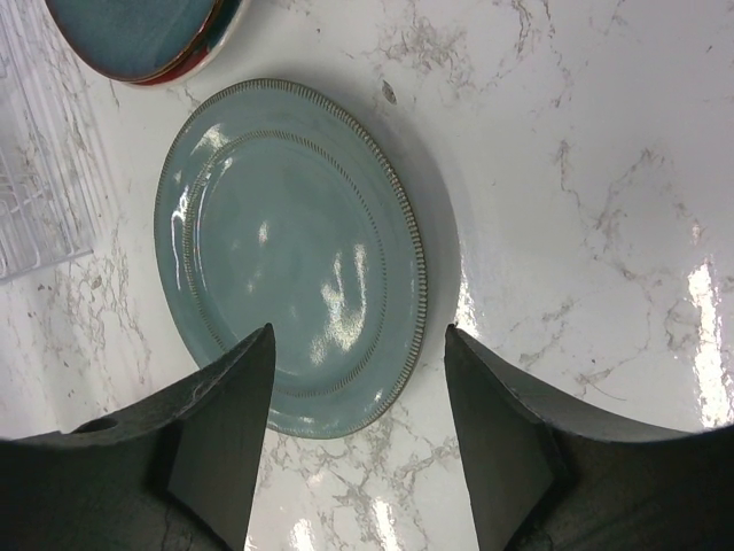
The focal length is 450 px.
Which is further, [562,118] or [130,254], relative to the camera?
[130,254]

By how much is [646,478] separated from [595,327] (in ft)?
0.556

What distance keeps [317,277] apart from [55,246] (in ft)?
1.160

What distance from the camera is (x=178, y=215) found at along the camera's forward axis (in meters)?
0.316

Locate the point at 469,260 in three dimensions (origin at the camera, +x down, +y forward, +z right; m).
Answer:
(-0.008, 0.227, 0.053)

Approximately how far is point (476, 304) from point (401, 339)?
0.139 feet

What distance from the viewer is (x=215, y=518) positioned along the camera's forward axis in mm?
90

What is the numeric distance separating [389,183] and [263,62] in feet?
0.405

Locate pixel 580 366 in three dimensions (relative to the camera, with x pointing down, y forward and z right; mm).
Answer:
(42, 208, 101)

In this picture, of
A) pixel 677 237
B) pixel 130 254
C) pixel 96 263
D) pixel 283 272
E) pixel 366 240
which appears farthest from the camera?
pixel 96 263

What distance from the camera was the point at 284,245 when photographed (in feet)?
0.914

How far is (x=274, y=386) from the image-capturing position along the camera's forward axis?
0.303 metres

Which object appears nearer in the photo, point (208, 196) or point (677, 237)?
point (677, 237)

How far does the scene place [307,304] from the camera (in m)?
0.280

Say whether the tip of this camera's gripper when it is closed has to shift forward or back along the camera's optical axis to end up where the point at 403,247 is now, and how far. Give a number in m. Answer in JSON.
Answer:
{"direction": "forward", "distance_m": 0.074}

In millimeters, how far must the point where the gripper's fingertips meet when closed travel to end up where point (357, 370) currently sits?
119

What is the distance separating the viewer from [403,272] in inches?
8.93

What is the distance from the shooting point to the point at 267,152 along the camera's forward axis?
26.6cm

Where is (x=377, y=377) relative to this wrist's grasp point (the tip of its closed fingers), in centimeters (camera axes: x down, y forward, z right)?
(3.5, 10.1, 0.9)

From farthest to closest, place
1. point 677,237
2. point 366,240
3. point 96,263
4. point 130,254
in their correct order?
point 96,263 > point 130,254 > point 366,240 > point 677,237

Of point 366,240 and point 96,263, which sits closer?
point 366,240

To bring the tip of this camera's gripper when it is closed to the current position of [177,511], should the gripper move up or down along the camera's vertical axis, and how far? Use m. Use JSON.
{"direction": "down", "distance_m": 0.018}

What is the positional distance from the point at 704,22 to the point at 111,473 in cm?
21.9

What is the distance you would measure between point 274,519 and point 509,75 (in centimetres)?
35.7

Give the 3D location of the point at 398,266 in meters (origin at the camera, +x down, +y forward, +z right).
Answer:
(-0.005, 0.228, 0.017)

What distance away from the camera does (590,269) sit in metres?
0.197

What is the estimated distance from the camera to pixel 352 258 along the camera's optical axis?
0.253 meters
